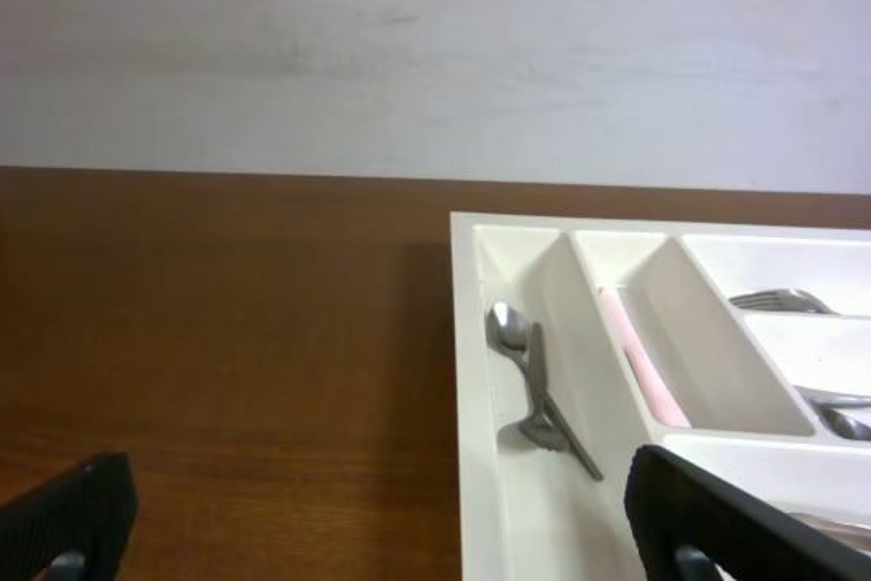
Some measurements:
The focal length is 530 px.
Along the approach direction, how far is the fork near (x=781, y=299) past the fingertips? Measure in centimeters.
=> 29.0 centimeters from the fingertips.
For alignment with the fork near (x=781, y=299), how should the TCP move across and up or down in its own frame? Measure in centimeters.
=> It's 30.8 centimeters right and 11.1 centimeters down.
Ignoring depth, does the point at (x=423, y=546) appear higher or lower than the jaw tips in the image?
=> In the image, the point at (x=423, y=546) appears lower than the jaw tips.
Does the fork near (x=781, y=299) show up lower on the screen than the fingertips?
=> No.
